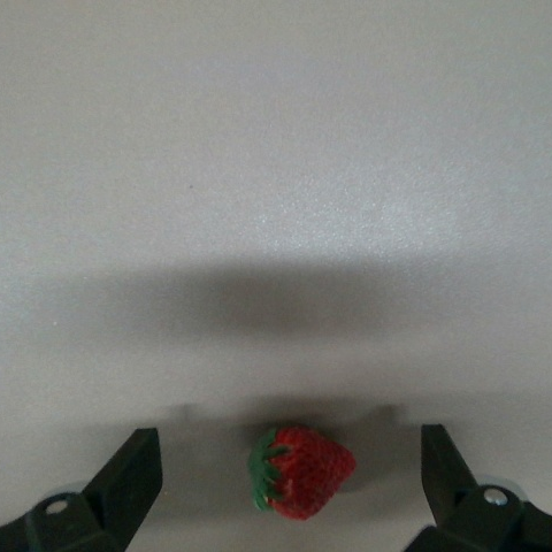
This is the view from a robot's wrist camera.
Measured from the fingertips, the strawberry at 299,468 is 11 millimeters away.
